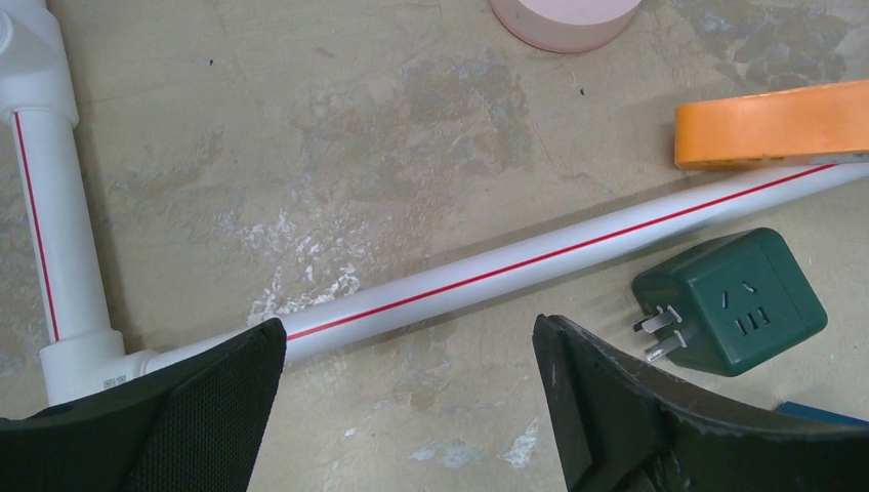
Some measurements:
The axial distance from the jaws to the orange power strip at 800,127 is 3.9 in.
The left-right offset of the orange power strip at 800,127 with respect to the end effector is 7.1 in right.
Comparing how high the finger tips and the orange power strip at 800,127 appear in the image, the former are lower.
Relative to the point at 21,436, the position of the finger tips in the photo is higher.
